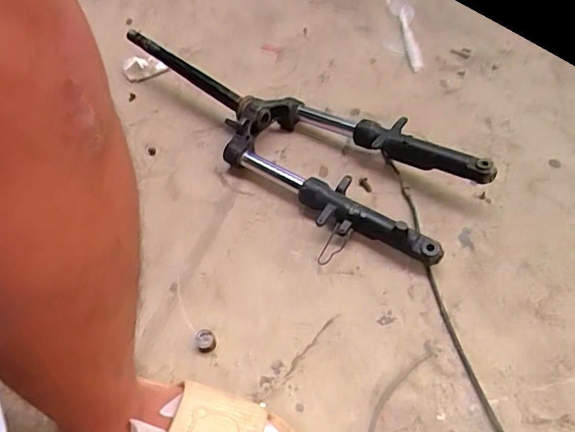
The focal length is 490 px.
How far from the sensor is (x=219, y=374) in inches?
23.04

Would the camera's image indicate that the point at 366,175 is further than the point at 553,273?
Yes

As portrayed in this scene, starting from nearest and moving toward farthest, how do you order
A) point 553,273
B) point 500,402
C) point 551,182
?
1. point 500,402
2. point 553,273
3. point 551,182

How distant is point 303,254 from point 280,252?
0.032 metres

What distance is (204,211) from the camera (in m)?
0.753

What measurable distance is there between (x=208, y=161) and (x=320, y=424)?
45.7 cm

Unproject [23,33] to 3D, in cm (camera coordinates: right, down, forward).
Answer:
(-9.3, -6.5, 17.3)

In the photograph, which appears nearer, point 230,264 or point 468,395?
point 468,395

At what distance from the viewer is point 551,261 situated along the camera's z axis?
66.0cm

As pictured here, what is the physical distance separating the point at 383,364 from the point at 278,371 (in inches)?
4.91

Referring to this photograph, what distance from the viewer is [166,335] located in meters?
0.619

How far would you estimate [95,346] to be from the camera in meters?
0.326

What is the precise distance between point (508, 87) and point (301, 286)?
1.988 feet

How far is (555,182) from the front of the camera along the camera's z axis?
29.88 inches

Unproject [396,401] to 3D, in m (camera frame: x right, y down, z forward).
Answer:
(0.123, 0.209, 0.552)

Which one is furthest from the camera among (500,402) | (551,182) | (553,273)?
(551,182)

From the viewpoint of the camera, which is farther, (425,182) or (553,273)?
(425,182)

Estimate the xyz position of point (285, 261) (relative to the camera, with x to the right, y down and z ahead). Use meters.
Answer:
(-0.003, 0.063, 0.678)

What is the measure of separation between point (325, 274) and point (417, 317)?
0.131 m

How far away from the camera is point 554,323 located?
60.3cm

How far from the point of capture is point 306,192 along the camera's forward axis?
2.367 feet

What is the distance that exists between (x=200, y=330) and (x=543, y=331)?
1.384ft

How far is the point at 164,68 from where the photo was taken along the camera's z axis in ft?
3.075
